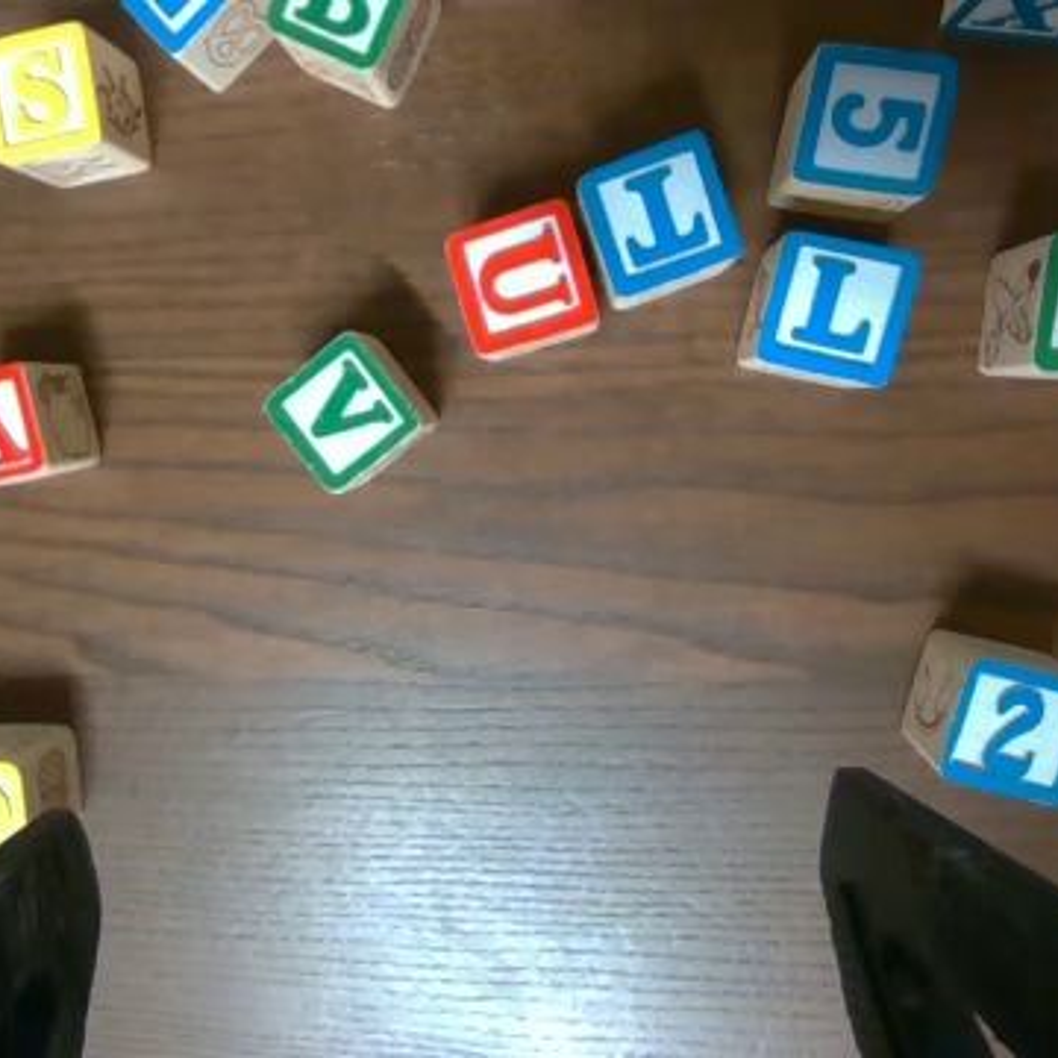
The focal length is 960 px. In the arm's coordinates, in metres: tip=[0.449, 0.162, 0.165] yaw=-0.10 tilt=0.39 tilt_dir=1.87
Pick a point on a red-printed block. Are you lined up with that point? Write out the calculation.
Red-printed block: at (515, 254)
Where the gripper would land: (533, 608)
Gap right in the image ~ -0.003 m
Gap up in the image ~ 0.088 m
Image right, in the arm's axes = (cos(yaw), sin(yaw)) = (cos(-0.10), sin(-0.10)) = (0.995, -0.100)
Image up, in the arm's axes = (-sin(yaw), cos(yaw)) = (0.100, 0.995)
Move = gap right * image right + gap up * image up = -0.003 * (0.995, -0.100) + 0.088 * (0.100, 0.995) = (0.006, 0.088) m
New position = tip + move = (0.449, 0.162) + (0.006, 0.088) = (0.455, 0.250) m
Distance to move = sqrt(0.006**2 + 0.088**2) = 0.088 m
Lined up (within 0.02 m)? 0.088 >= 0.02, so no
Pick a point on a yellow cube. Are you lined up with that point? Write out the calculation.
Yellow cube: at (66, 104)
Where the gripper would land: (533, 608)
Gap right in the image ~ -0.114 m
Gap up in the image ~ 0.128 m
Image right, in the arm's axes = (cos(yaw), sin(yaw)) = (cos(-0.10), sin(-0.10)) = (0.995, -0.100)
Image up, in the arm's axes = (-sin(yaw), cos(yaw)) = (0.100, 0.995)
Move = gap right * image right + gap up * image up = -0.114 * (0.995, -0.100) + 0.128 * (0.100, 0.995) = (-0.101, 0.139) m
New position = tip + move = (0.449, 0.162) + (-0.101, 0.139) = (0.348, 0.301) m
Distance to move = sqrt((-0.101)**2 + 0.139**2) = 0.172 m
Lined up (within 0.02 m)? 0.172 >= 0.02, so no
